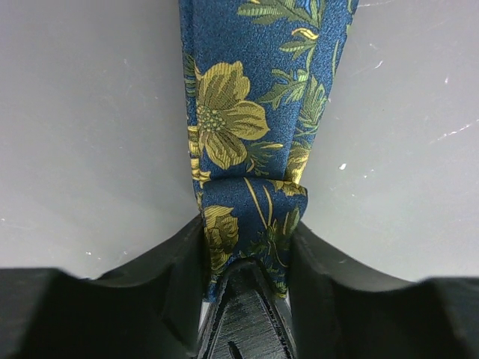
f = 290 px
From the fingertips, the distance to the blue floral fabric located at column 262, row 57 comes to 9 cm.
